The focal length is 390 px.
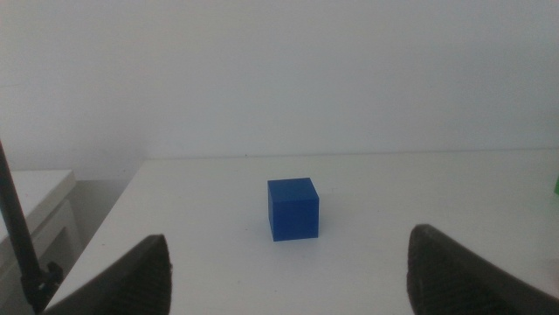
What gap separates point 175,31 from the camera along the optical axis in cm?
58.1

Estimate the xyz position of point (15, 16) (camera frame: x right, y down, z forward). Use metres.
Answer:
(-0.378, -0.203, 0.567)

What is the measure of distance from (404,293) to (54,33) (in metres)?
0.58

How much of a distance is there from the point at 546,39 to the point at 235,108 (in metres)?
0.48

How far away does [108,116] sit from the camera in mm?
634

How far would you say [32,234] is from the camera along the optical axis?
53.8 cm

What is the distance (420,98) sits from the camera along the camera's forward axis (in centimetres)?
62.9

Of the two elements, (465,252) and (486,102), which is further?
(486,102)

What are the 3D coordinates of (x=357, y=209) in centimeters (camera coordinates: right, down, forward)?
(10.2, 6.7, 51.3)

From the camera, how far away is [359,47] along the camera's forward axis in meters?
0.59

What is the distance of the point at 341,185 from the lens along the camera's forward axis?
1.878 ft

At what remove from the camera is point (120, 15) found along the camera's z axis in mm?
570

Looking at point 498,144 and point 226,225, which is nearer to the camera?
point 226,225

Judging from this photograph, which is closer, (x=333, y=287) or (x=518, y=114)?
(x=333, y=287)

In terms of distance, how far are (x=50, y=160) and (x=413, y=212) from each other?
57.8 centimetres

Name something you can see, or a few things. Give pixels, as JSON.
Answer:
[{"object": "thin dark cable", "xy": [17, 227]}]

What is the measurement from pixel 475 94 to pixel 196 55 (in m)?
0.44

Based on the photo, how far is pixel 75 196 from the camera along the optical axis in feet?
2.27
